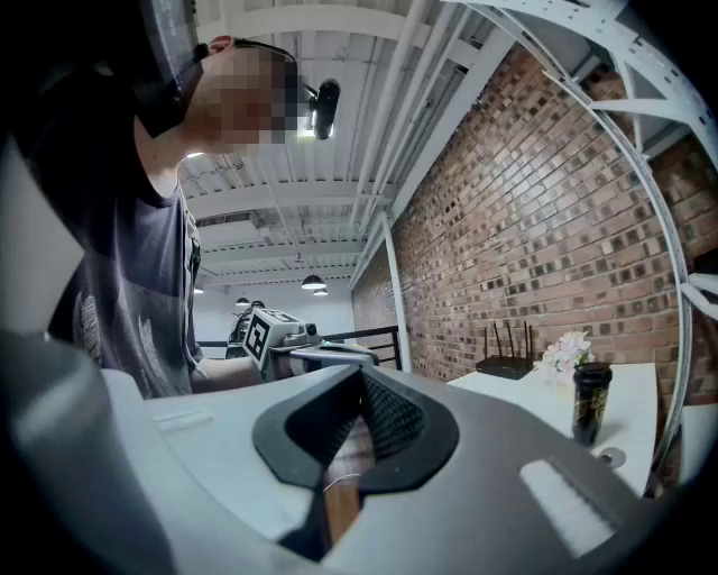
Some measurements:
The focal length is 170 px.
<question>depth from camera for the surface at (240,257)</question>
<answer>11.3 ft.</answer>
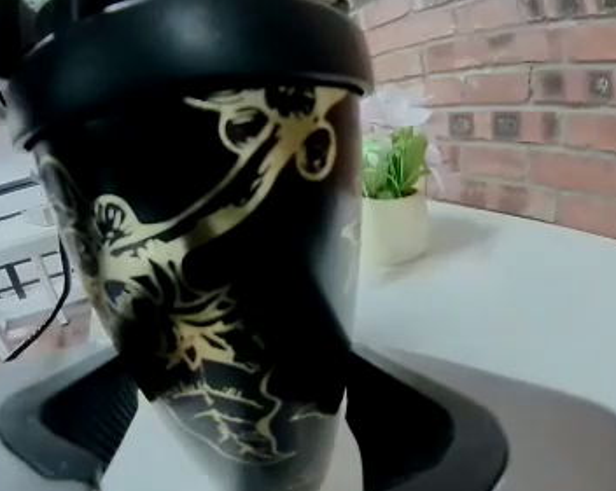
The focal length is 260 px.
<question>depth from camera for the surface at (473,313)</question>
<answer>0.8 ft.</answer>
